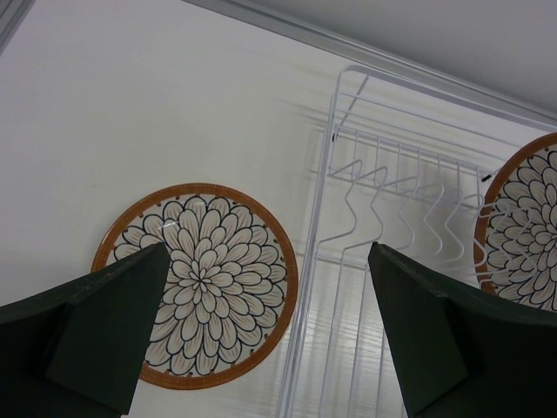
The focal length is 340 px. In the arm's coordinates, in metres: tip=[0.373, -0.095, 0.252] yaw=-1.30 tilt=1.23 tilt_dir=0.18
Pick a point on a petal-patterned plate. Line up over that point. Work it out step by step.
Petal-patterned plate: pixel (229, 300)
Going straight down, the gripper lands at: (223, 301)
Gap right in the image ≈ 0.005 m
Gap up in the image ≈ 0.001 m
Image right, in the arm's axes = (cos(yaw), sin(yaw)) = (cos(-1.30), sin(-1.30)) = (0.267, -0.964)
Image up, in the arm's axes = (-sin(yaw), cos(yaw)) = (0.964, 0.267)
Move = gap right × image right + gap up × image up = 0.005 × (0.267, -0.964) + 0.001 × (0.964, 0.267) = (0.002, -0.005) m
Target = tip + move = (0.373, -0.095) + (0.002, -0.005) = (0.375, -0.100) m
Distance to move = √(0.002² + (-0.005)²) = 0.005 m
Lined up before the move (within 0.02 m)? 0.005 < 0.02, so yes
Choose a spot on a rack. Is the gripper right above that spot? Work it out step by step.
Rack: pixel (403, 173)
Going straight down, the gripper lands at: (223, 301)
Gap right in the image ≈ 0.238 m
Gap up in the image ≈ 0.172 m
Image right, in the arm's axes = (cos(yaw), sin(yaw)) = (cos(-1.30), sin(-1.30)) = (0.267, -0.964)
Image up, in the arm's axes = (-sin(yaw), cos(yaw)) = (0.964, 0.267)
Move = gap right × image right + gap up × image up = 0.238 × (0.267, -0.964) + 0.172 × (0.964, 0.267) = (0.229, -0.184) m
Target = tip + move = (0.373, -0.095) + (0.229, -0.184) = (0.602, -0.279) m
Distance to move = √(0.229² + (-0.184)²) = 0.294 m
Lined up (within 0.02 m)? 0.294 ≥ 0.02, so no
